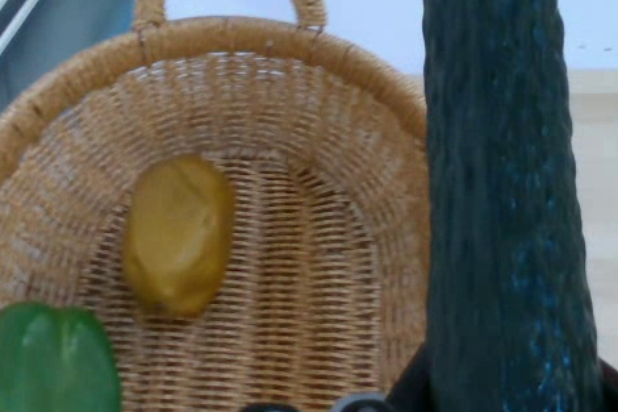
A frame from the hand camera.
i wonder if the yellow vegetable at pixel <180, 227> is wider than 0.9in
yes
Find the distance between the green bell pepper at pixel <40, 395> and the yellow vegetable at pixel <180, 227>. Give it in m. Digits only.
0.104
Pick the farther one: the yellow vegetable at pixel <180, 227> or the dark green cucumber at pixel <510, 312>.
yellow vegetable
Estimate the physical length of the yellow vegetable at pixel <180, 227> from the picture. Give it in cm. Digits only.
8.4
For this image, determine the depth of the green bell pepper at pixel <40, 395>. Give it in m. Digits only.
0.352
